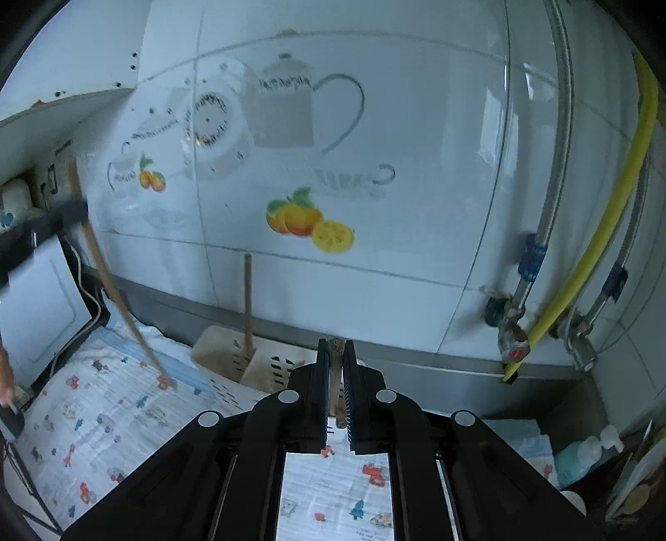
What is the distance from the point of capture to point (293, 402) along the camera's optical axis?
0.074m

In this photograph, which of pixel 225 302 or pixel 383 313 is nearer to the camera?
pixel 383 313

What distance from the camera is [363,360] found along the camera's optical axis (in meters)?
0.326

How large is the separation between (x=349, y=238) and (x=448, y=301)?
0.135m

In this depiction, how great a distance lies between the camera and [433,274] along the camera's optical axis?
0.264m

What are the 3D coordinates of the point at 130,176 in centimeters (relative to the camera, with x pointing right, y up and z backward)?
(-31.3, 16.5, -28.0)

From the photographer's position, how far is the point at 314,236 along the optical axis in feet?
0.897

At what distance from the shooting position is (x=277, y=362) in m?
0.303

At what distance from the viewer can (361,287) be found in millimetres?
295

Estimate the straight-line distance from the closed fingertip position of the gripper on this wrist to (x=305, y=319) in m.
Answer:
0.216

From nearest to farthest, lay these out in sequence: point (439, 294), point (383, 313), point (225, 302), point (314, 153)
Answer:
1. point (314, 153)
2. point (439, 294)
3. point (383, 313)
4. point (225, 302)

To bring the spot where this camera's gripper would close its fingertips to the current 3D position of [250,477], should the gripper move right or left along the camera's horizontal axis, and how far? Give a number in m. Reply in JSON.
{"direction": "left", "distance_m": 0.020}

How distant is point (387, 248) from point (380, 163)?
3.46 inches

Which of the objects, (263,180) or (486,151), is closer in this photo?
(486,151)

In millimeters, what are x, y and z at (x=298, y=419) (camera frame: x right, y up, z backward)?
(-10, -43, -72)

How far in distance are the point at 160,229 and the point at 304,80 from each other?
294 millimetres

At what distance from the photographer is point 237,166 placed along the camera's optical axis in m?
0.247

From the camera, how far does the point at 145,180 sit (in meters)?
0.279

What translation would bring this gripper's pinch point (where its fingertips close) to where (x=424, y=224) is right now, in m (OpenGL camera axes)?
(0.090, 0.094, -0.109)

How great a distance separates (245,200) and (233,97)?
0.121 m

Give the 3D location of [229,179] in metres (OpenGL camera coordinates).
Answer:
(-0.116, 0.117, -0.257)

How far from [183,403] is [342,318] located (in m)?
0.298

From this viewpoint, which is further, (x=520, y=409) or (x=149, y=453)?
(x=520, y=409)

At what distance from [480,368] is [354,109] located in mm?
347

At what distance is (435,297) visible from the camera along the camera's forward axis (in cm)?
27.8

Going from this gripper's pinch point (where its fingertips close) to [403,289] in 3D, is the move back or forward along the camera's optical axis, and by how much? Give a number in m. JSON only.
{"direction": "forward", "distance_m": 0.154}

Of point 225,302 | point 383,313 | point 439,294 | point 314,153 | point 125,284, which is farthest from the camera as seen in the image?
point 125,284
